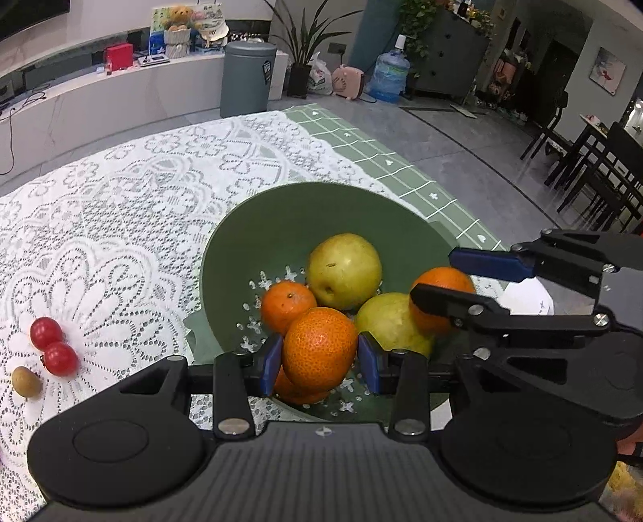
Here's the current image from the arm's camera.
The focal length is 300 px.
Estimate depth: pixel <227, 104>. Approx. 127.0 centimetres
Check which of pixel <140, 215> and pixel <181, 43> is farther from the camera. Pixel <181, 43>
Of the two, pixel <259, 133> and pixel <515, 334>, which is closest to the camera? Pixel <515, 334>
hey which is further back, pixel <87, 224> or pixel <337, 86> Pixel <337, 86>
Tell me the distance between pixel <259, 133> and pixel <337, 86>. Approx. 172.7 centimetres
How far does pixel <515, 334> sit from pixel <87, 224>? Approx. 38.9 centimetres
